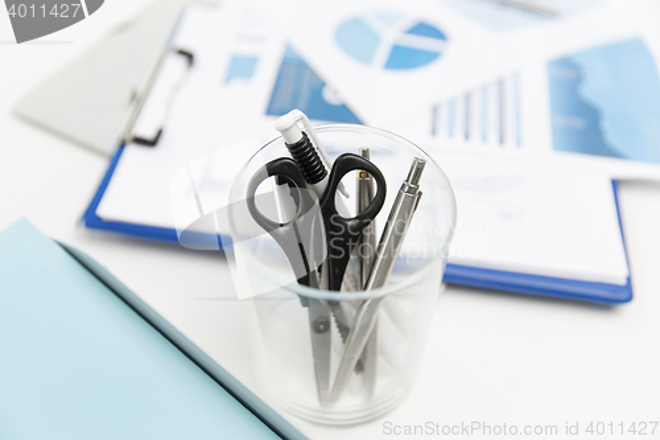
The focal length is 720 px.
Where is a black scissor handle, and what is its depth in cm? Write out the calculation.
Location: (351, 225)
Edges: (331, 290), (359, 156)
Span in the image = sqrt((359 - 331)^2 + (290 - 156)^2) = 137 px
Physical span: about 4.9 cm
Distance from the camera = focal length * physical span / span in the image = 720 * 4.9 / 137 = 25.8 cm
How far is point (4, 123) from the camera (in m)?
0.447
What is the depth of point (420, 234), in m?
0.311
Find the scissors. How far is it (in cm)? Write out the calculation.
Location: (317, 241)
Edges: (291, 159), (322, 402)
Span in the image = sqrt((322 - 291)^2 + (402 - 159)^2) = 245 px
Physical span: about 8.9 cm
Distance from the camera = focal length * physical span / span in the image = 720 * 8.9 / 245 = 26.2 cm
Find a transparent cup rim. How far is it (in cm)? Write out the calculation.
Location: (357, 293)
Edges: (232, 233), (454, 220)
Span in the image = sqrt((454 - 232)^2 + (233 - 220)^2) = 222 px
Physical span: about 7.5 cm
Distance from the camera = focal length * physical span / span in the image = 720 * 7.5 / 222 = 24.3 cm
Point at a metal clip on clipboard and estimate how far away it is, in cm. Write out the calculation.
Location: (157, 101)
Edges: (132, 142), (181, 49)
Span in the image = sqrt((181 - 132)^2 + (142 - 49)^2) = 105 px
Physical span: about 6.3 cm
Distance from the camera = focal length * physical span / span in the image = 720 * 6.3 / 105 = 43.2 cm
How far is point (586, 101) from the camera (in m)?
0.446
